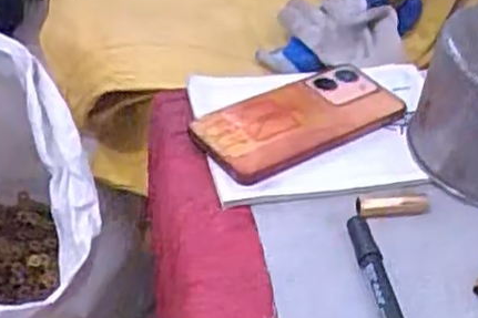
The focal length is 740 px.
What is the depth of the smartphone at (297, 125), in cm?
57.4
